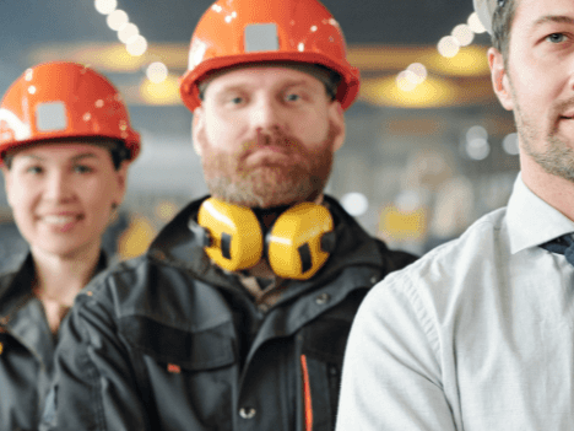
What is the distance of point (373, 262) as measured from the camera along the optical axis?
1834 millimetres

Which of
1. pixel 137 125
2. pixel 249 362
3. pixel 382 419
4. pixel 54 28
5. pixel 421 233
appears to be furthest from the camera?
pixel 137 125

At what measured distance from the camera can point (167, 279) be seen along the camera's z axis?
6.08 feet

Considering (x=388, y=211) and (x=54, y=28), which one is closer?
(x=388, y=211)

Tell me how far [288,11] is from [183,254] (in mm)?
625

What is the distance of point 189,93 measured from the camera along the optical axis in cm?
214

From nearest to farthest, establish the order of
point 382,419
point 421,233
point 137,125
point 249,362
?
point 382,419 < point 249,362 < point 421,233 < point 137,125

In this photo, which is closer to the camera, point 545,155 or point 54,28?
point 545,155

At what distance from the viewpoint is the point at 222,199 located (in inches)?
73.1

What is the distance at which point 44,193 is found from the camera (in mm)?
2279

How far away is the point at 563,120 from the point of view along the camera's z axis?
141cm

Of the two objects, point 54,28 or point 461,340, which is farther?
point 54,28

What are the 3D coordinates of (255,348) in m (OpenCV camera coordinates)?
(-0.07, 0.28, 1.72)

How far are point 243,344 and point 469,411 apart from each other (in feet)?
1.94

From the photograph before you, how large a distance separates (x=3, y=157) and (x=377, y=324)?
1.52 m

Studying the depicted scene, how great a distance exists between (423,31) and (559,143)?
16.5 meters

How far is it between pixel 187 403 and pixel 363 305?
51cm

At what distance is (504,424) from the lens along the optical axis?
1.33 m

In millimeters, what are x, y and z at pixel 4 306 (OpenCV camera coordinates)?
(-783, 251, 2220)

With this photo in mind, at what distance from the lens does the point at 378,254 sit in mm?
1852

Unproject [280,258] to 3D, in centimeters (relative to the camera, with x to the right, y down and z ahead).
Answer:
(-2, 9, 177)

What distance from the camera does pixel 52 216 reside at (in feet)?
7.42

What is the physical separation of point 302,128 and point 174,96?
59.1ft
